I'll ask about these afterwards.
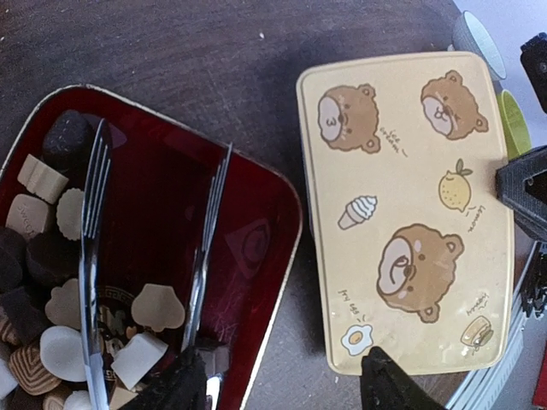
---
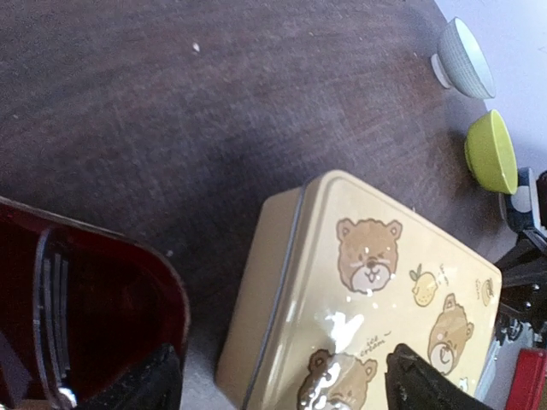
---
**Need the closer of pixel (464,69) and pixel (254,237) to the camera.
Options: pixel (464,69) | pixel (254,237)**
pixel (254,237)

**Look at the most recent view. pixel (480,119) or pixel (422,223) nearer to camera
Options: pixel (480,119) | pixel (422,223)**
pixel (422,223)

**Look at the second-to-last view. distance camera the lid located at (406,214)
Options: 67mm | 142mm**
142mm

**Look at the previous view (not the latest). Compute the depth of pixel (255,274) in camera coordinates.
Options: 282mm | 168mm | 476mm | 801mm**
168mm

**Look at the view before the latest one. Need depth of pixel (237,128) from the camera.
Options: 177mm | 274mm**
177mm

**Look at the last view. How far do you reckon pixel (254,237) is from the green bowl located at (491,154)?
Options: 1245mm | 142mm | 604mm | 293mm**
293mm

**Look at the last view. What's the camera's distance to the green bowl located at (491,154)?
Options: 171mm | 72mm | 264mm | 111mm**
264mm

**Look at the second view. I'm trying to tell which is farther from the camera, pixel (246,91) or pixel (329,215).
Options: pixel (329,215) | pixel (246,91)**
pixel (246,91)

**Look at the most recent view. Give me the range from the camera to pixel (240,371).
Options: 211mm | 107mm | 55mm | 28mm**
107mm

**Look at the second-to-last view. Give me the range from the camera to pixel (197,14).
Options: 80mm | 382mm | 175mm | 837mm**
175mm

